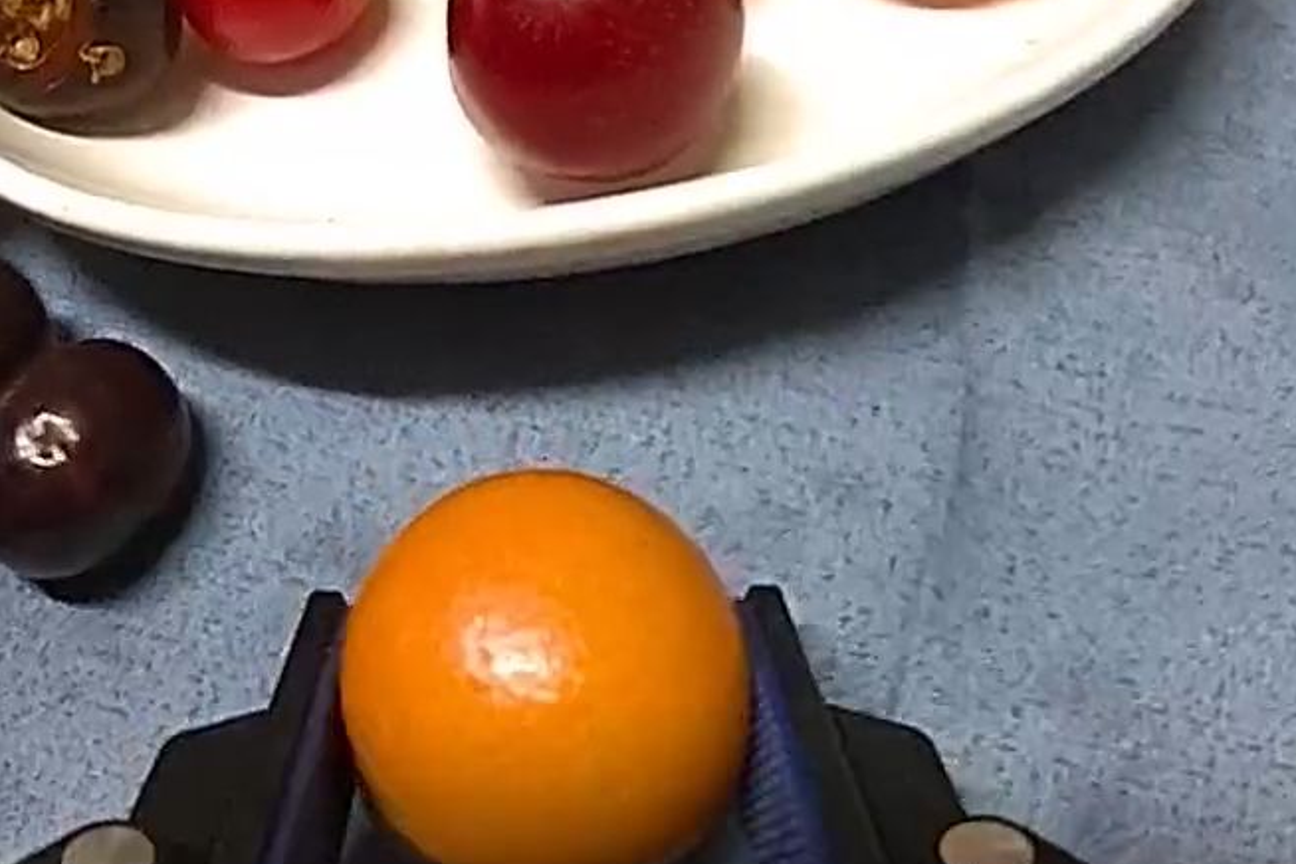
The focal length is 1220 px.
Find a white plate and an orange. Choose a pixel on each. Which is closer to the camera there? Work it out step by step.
White plate: pixel (365, 181), depth ≈ 17.3 cm
Orange: pixel (541, 664), depth ≈ 9.5 cm
Comparison: 9.5 < 17.3
Closer to the camera: orange
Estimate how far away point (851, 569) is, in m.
0.131
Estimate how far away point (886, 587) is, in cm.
12.9
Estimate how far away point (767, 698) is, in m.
0.100
